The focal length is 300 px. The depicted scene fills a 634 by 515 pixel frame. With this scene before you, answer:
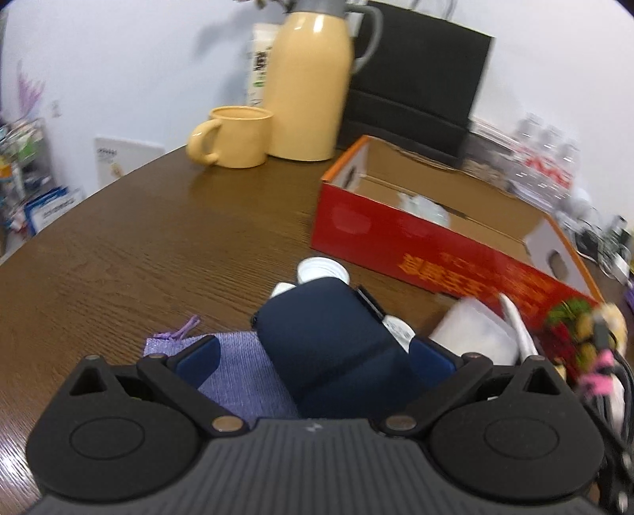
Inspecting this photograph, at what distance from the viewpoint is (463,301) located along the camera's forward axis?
0.210 m

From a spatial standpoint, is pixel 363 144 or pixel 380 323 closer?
pixel 380 323

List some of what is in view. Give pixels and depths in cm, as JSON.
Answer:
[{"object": "table", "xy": [139, 246], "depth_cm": 24.5}, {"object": "navy pouch", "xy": [324, 337], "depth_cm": 16.5}]

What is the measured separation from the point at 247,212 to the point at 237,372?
0.648 ft

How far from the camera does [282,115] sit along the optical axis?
1.365ft

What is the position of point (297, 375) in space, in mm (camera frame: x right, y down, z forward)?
(-10, 61, 153)

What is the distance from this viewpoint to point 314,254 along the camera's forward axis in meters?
0.281

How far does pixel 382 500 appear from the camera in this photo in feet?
0.121

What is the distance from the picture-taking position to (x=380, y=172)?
43.8 centimetres

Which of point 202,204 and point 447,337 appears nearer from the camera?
point 447,337

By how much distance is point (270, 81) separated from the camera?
399 millimetres

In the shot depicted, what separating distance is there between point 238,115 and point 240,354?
39.3 centimetres

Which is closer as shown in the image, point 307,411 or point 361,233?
point 307,411

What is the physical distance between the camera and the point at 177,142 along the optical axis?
2.642 feet

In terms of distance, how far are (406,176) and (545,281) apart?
0.898 ft

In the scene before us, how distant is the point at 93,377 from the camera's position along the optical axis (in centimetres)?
7.2

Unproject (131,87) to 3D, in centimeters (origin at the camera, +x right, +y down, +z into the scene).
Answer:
(-62.5, -60.0, 72.3)

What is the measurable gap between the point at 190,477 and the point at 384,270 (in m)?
0.248
